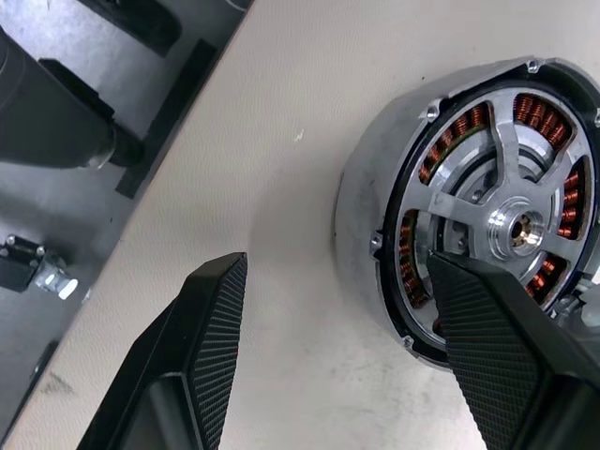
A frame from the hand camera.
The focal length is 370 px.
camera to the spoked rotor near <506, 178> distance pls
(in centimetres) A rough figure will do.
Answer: 11
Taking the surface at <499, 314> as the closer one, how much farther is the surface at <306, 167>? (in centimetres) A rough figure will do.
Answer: 5
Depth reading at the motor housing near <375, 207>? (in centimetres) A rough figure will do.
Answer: 11
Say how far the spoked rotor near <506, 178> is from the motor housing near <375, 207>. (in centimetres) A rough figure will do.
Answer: 4
